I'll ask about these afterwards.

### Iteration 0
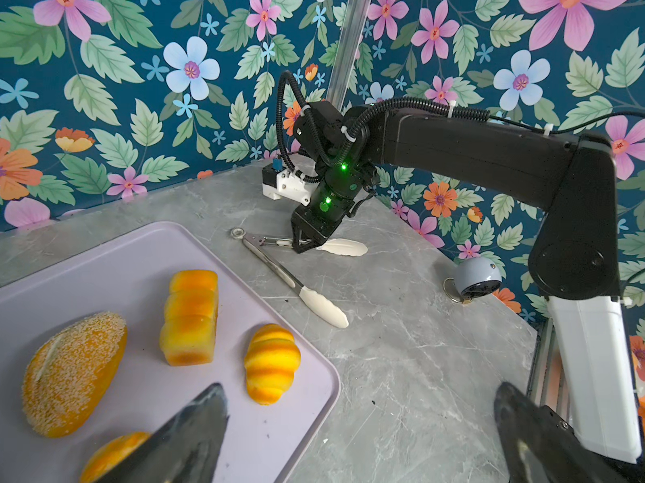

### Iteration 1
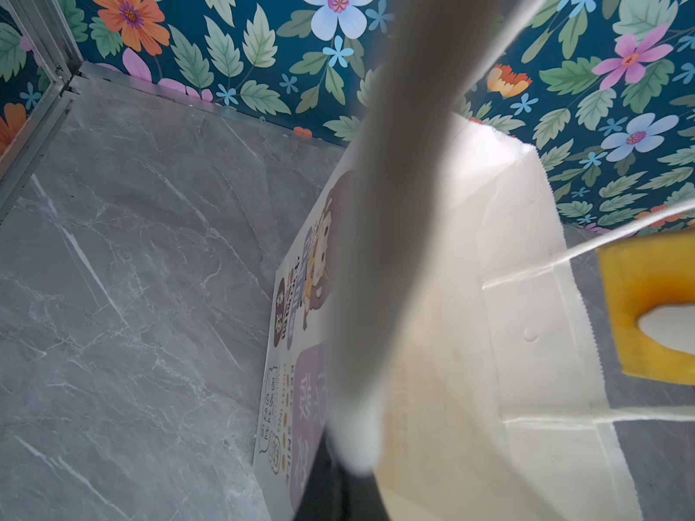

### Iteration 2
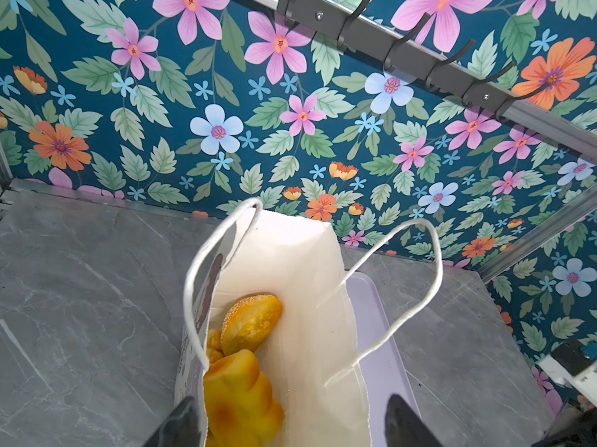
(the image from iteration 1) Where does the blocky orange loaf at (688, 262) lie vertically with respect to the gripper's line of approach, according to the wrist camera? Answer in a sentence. It's 0.4 inches up.
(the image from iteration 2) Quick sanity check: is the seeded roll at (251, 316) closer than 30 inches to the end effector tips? Yes.
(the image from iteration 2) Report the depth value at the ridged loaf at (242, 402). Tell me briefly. Roughly 12.0 inches from the viewpoint.
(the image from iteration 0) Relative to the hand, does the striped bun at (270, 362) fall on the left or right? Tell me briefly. Should be left.
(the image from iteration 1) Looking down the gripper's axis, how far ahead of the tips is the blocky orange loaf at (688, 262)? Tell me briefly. 3.7 inches forward.
